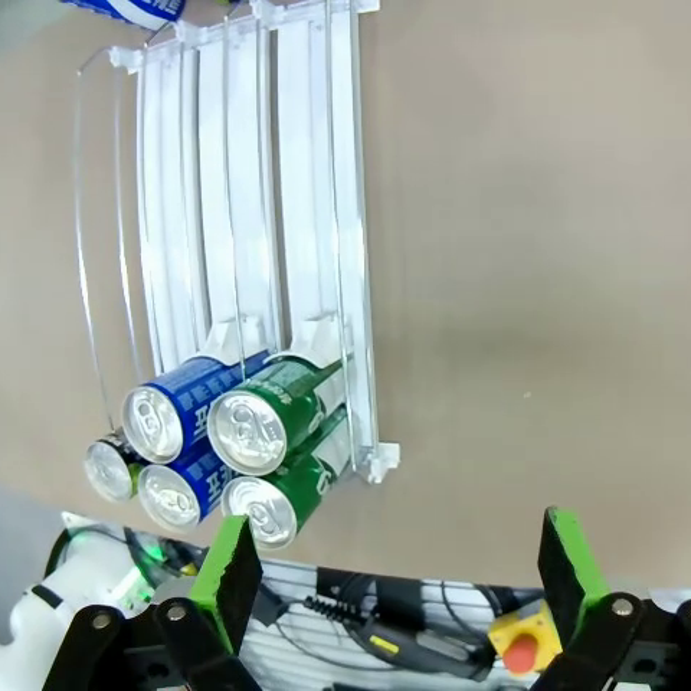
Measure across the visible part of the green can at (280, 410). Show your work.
Actual size ≈ 4.8 cm
Endpoints: (250, 380), (307, 437)
Size in the image = sqrt((307 - 250)^2 + (437 - 380)^2) = 81 px
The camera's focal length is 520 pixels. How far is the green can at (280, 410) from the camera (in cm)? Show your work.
Depth = focal length * actual size / size in the image = 520 * 4.8 / 81 = 30.8 cm
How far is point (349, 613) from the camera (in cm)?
63.8
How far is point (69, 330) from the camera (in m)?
0.479
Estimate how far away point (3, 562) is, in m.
2.209
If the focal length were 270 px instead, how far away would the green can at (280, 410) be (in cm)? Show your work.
Depth = focal length * actual size / size in the image = 270 * 4.8 / 81 = 16.0 cm
